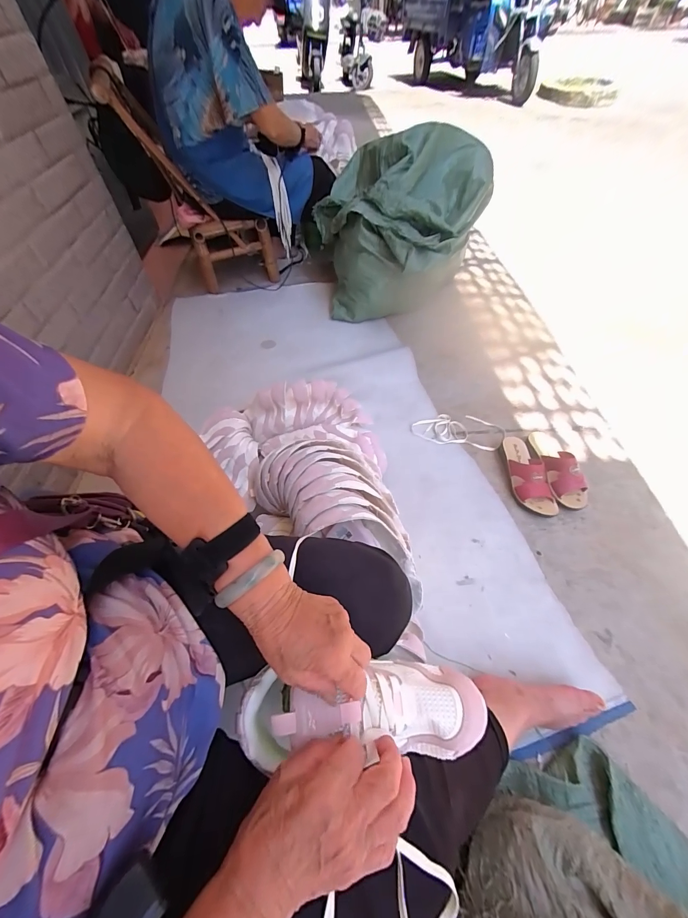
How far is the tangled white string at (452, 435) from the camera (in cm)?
97.0
